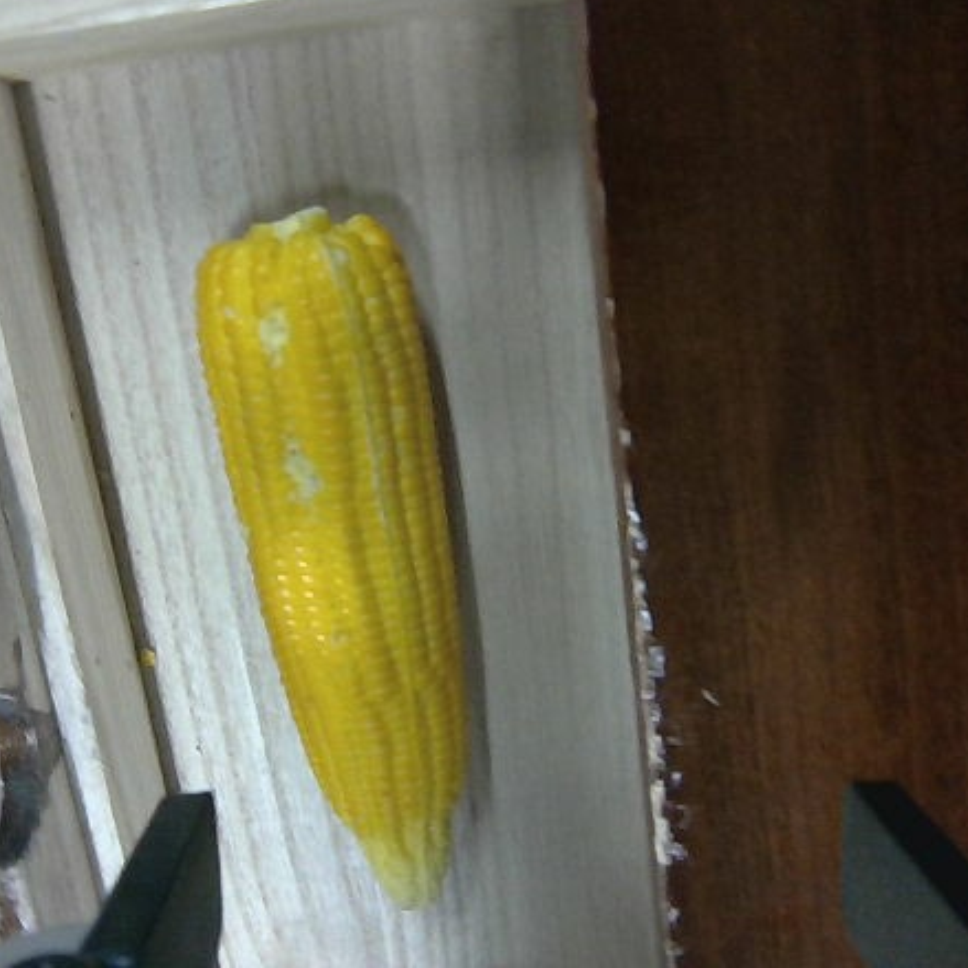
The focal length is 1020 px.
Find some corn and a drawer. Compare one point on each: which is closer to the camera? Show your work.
Corn: pixel (338, 616), depth ≈ 23.5 cm
Drawer: pixel (128, 351), depth ≈ 26.5 cm
Comparison: 23.5 < 26.5
Answer: corn
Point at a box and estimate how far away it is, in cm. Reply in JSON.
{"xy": [878, 351], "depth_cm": 18.6}
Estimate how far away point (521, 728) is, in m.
0.293
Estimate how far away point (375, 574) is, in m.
0.235
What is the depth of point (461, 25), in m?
0.250
